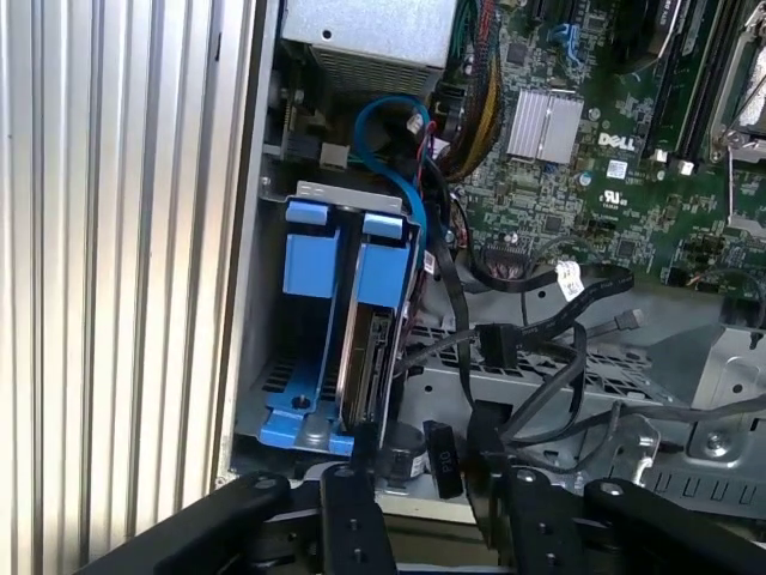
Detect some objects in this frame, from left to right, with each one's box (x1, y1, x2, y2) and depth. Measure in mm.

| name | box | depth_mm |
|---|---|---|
| corrugated metal panel | [0, 0, 255, 575] | 333 |
| blue cable | [353, 96, 431, 265] | 251 |
| black cable | [395, 329, 478, 376] | 226 |
| black cable | [425, 155, 451, 228] | 254 |
| black cable | [426, 205, 474, 406] | 238 |
| green motherboard | [461, 1, 766, 286] | 331 |
| black cable | [467, 229, 633, 293] | 338 |
| black cable | [498, 322, 586, 442] | 277 |
| black cable | [506, 401, 624, 474] | 239 |
| silver heatsink | [507, 90, 584, 164] | 313 |
| black cable | [509, 371, 585, 446] | 279 |
| black cable | [559, 394, 766, 440] | 243 |

